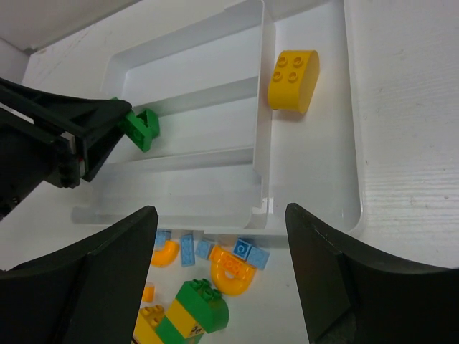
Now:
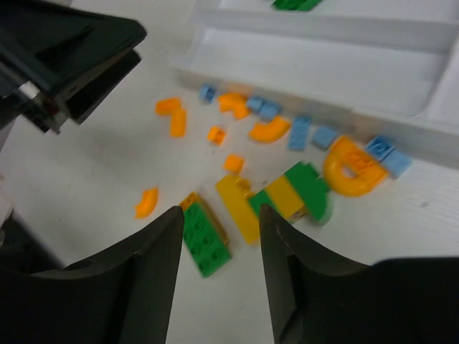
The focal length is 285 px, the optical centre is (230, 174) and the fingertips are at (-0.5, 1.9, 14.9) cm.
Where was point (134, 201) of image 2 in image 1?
out of view
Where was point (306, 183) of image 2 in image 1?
[193, 301]
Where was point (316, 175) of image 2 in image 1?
[199, 290]
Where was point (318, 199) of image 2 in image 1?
[204, 313]
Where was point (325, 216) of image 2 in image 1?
[223, 321]
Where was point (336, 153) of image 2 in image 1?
[215, 262]
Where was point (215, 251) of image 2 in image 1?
out of view
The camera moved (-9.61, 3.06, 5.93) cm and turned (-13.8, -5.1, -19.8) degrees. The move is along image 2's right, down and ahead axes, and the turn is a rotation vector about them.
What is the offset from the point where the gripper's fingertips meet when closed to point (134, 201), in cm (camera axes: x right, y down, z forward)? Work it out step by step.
Match in image 1: out of view, so can't triangulate
Depth by eye ~ 34.6 cm
Right of the camera ~ -11.8 cm
Down from the camera ~ 3.4 cm
From the fingertips = (right, down, depth) - fingertips = (-11.8, 3.4, 34.6) - (-0.5, 1.9, 14.9) = (-11.3, 1.5, 19.7) cm
Is that point where the fingertips would close? no
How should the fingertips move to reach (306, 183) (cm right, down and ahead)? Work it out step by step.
Match in image 1: (193, 301)
Lens distortion: small
Without the rotation = (193, 301) rotated by (13.8, 5.1, 19.8) degrees = (193, 212)
Shift in x = 193 - 306 = -113 px
Pixels from centre = 193 - 230 = -37 px
Depth = (focal length * move right - pixels from centre * move ahead) / shift = (285 * (-9.61) - (-37) * 5.93) / (-113) = (-2738.85 - (-219.41)) / (-113) = -2519.44 / (-113) = 22.3 cm
Right of the camera = (x - centre x) * depth / focal length = (306 - 230) * 22.3 / 285 = 5.9 cm
Down from the camera = (y - centre y) * depth / focal length = (183 - 174) * 22.3 / 285 = 0.7 cm
From the fingertips = (right, down, depth) - fingertips = (5.9, 0.7, 22.3) - (-0.5, 1.9, 14.9) = (6.4, -1.2, 7.4) cm
Is that point where the fingertips would close? no
